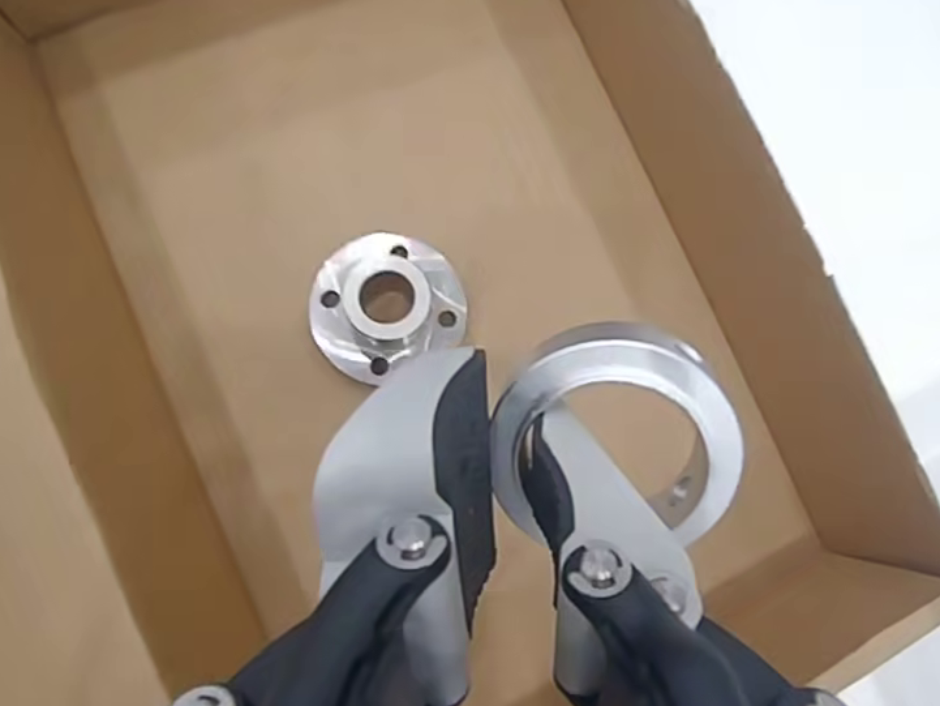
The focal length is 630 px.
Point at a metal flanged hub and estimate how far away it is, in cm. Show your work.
Location: (390, 299)
Edges: (315, 337), (451, 270)
Size in pixels = √((451 − 315)² + (337 − 270)²) = 152 px
Physical size ≈ 5.6 cm
Depth = focal length × physical size / size in pixels = 630 × 5.6 / 152 = 23.2 cm
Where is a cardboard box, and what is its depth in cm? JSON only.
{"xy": [13, 174], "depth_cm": 18.2}
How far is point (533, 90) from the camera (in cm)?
25.2
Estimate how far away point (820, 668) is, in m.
0.175
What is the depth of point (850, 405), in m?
0.199
